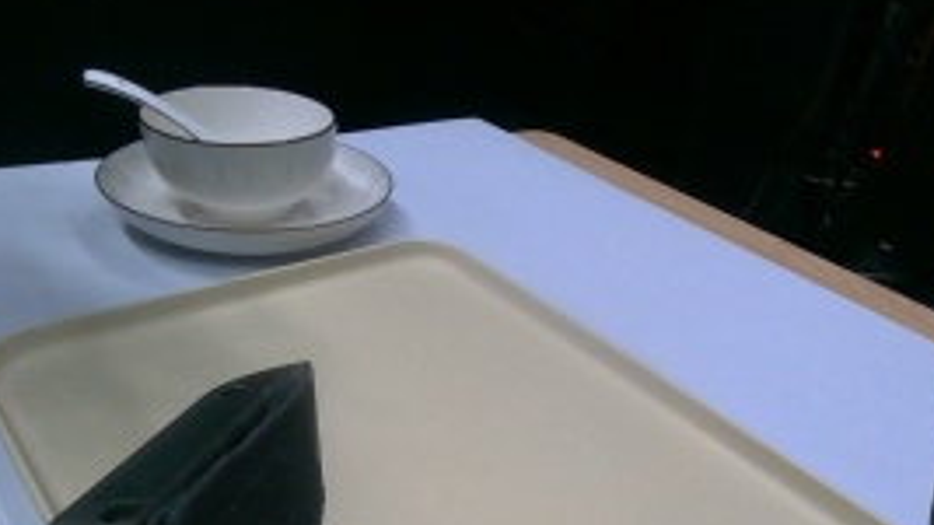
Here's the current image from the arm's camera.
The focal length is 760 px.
* **width of the bowl located at [246, 169] in scene:** 10.5 centimeters
* **3D dist the bowl located at [246, 169] to the plate located at [344, 204]:** 8.3 centimeters
* **distance from camera to the plate located at [344, 204]:** 51.5 centimeters
